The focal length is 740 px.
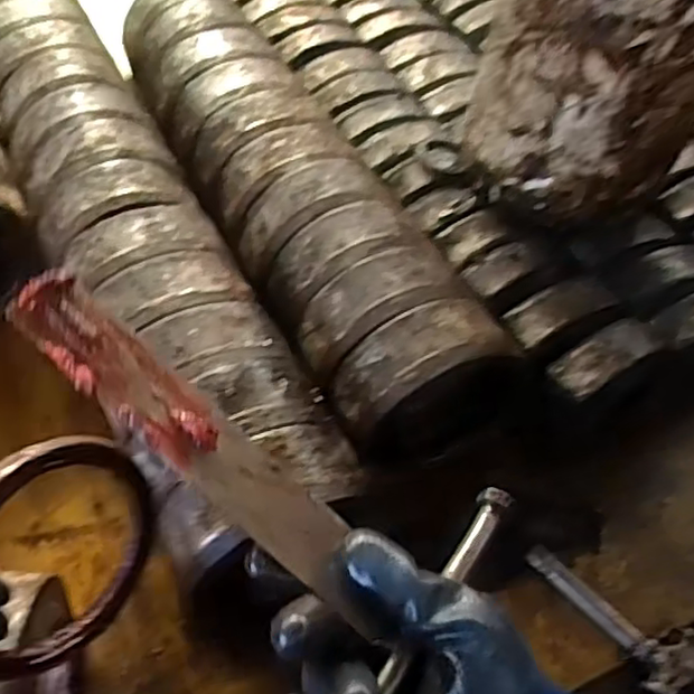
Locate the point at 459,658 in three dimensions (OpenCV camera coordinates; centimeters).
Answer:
(4.4, 12.4, 29.2)

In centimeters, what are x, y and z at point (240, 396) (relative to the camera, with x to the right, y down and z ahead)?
(-11.1, 5.2, 75.1)

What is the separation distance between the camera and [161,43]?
116.6cm

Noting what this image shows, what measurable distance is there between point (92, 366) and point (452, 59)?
1.074 metres

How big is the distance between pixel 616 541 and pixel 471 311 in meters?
0.345

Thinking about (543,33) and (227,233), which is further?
(227,233)

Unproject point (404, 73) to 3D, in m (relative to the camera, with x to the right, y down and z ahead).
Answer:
(0.087, -0.439, 1.260)

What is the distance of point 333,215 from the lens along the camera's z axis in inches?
36.70

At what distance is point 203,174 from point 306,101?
0.591 ft

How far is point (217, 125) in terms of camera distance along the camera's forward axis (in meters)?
1.050

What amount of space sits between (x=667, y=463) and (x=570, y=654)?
289 millimetres

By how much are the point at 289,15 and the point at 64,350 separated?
1133 mm

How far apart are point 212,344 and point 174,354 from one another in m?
0.044

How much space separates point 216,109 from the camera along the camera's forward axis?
1.065 metres

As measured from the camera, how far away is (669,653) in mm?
841

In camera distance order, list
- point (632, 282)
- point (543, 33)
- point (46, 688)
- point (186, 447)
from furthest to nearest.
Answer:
point (632, 282) → point (543, 33) → point (46, 688) → point (186, 447)

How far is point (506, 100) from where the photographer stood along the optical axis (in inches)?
37.64

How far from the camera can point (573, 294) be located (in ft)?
3.217

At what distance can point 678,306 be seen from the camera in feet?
3.162

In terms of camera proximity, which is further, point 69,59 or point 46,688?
point 69,59

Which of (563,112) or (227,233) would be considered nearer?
(563,112)

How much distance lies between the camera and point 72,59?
108.1 cm

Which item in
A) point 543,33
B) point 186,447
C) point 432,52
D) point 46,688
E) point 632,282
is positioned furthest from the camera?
point 432,52
